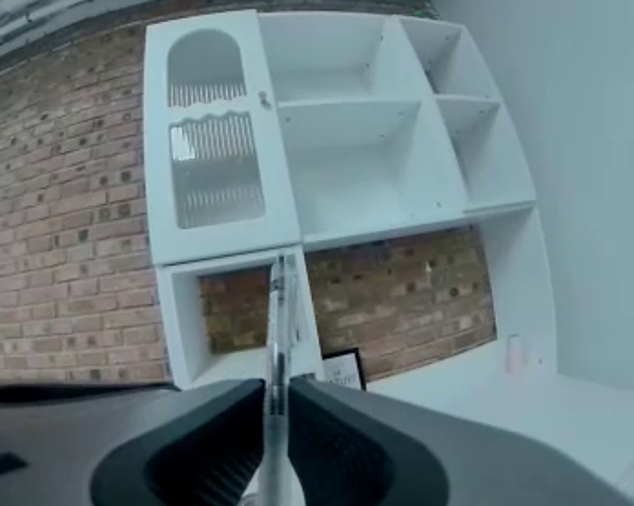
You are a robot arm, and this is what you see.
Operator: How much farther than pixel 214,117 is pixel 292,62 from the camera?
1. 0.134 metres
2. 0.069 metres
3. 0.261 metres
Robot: 3
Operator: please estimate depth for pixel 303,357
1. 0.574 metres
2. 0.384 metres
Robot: 1
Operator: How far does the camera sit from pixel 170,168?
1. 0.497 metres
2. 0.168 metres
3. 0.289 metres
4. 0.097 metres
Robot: 1
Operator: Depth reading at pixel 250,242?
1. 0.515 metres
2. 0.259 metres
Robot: 1
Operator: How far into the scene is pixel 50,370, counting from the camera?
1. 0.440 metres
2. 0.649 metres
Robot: 2
